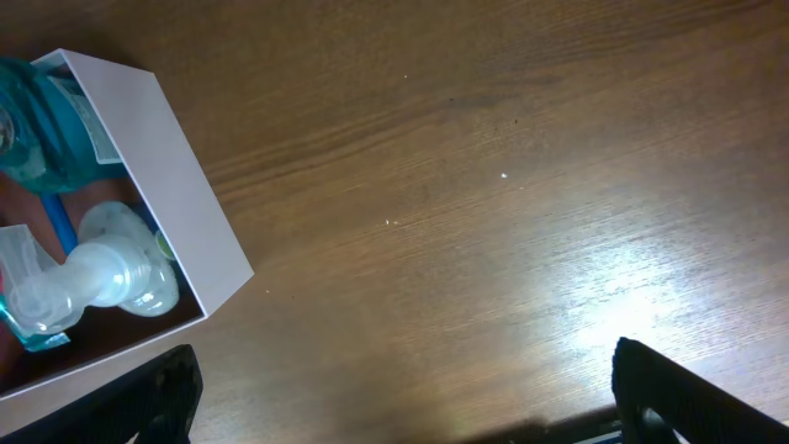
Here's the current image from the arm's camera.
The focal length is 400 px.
Q: How far does the hand need to go straight ahead to be even with the teal bottle @ column 56, row 143 in cm?
A: 15.1 cm
Q: In the gripper's own frame, what is the left/right and up/down move toward the teal bottle @ column 56, row 143 in cm?
A: left 19.2 cm / up 1.7 cm
